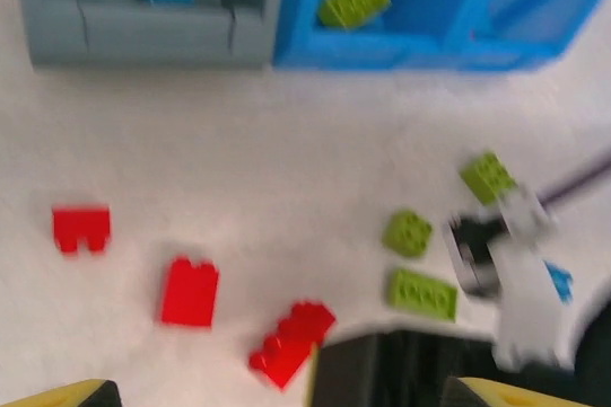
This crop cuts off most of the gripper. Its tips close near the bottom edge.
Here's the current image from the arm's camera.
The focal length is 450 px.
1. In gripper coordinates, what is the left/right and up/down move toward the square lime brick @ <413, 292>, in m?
0.112 m to the right, 0.130 m down
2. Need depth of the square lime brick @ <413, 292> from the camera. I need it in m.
0.365 m
